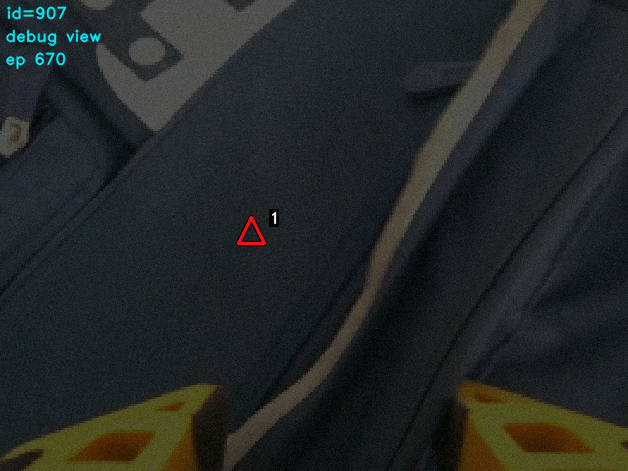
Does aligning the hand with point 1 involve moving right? No.
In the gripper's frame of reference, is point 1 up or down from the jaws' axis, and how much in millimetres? Up: 13 mm.
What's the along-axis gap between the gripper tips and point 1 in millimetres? 69 mm.
